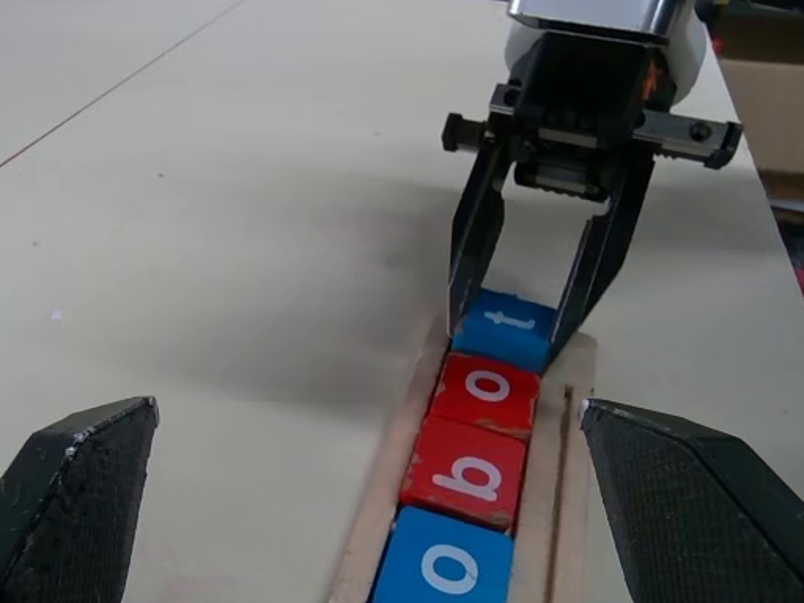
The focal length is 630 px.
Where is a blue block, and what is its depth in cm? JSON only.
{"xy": [444, 577], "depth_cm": 15.5}
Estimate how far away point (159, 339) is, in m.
0.238
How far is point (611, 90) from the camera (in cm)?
18.4
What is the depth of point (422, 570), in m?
0.156
